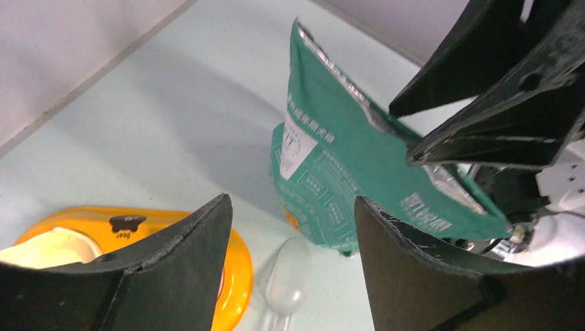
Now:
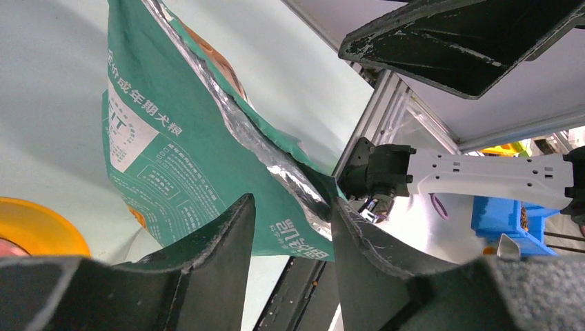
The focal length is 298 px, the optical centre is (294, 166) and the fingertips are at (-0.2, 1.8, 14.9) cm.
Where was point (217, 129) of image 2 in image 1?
[359, 132]
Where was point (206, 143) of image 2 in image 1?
[351, 145]
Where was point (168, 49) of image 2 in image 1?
[330, 84]
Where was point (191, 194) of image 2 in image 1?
[336, 190]
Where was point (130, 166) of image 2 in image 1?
[294, 173]
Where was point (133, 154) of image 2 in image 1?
[297, 162]
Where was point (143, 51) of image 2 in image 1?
[312, 89]
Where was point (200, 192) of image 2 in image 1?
[344, 187]
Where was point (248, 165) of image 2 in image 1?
[382, 154]
